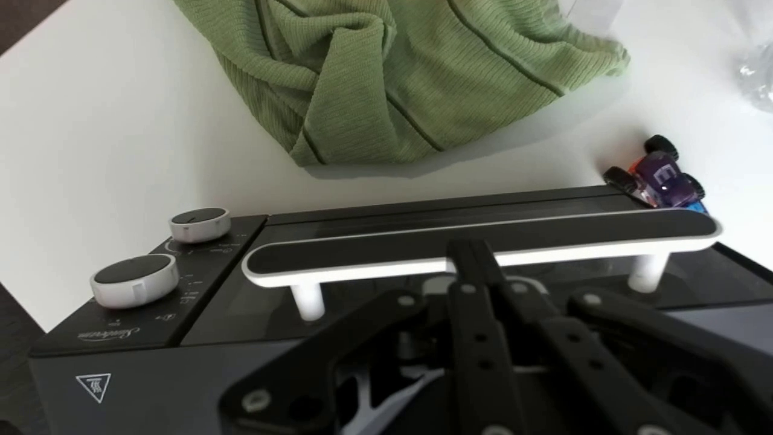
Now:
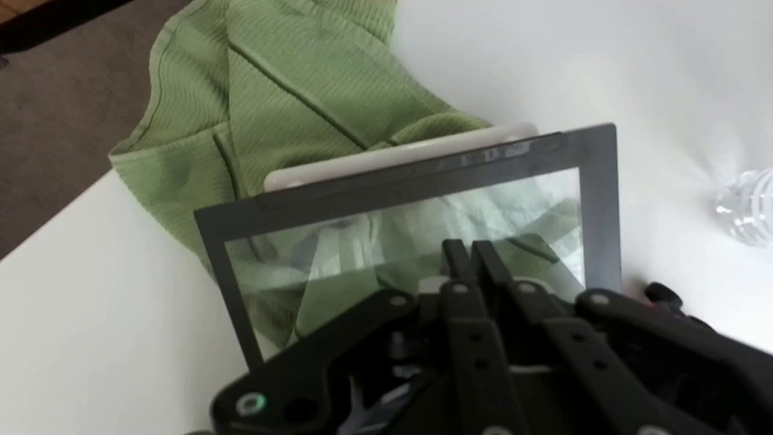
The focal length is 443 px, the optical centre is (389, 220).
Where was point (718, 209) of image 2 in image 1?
[742, 69]
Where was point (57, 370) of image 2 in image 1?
[86, 147]
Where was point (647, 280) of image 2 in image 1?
[650, 133]
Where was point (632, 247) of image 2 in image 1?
[644, 99]
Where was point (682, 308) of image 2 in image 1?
[678, 162]
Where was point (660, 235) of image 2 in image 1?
[675, 91]
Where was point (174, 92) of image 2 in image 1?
out of view
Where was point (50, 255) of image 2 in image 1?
[75, 35]
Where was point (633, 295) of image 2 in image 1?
[633, 148]
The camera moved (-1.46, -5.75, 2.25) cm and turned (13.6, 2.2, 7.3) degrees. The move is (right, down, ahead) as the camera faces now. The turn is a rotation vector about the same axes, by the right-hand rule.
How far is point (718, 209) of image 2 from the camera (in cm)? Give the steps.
Match in image 1: (742, 69)
Lens distortion: small
With the camera's turn undone = (742, 69) rotated by (-13.6, -2.2, -7.3) degrees = (682, 144)
Parallax in y = 144 - 209 = -65 px
Pixels from centre = 144 - 220 = -76 px
Depth = (focal length * move down - pixels from centre * move ahead) / parallax = (443 * (-5.75) - (-76) * 2.25) / (-65) = (-2547.25 - (-171)) / (-65) = -2376.25 / (-65) = 36.6 cm
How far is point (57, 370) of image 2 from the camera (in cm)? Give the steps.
Match in image 1: (86, 147)
Lens distortion: small
With the camera's turn undone = (86, 147) rotated by (-13.6, -2.2, -7.3) degrees = (60, 293)
Parallax in y = 293 - 370 = -77 px
Pixels from centre = 293 - 220 = 73 px
Depth = (focal length * move down - pixels from centre * move ahead) / parallax = (443 * (-5.75) - 73 * 2.25) / (-77) = (-2547.25 - 164.25) / (-77) = -2711.5 / (-77) = 35.2 cm
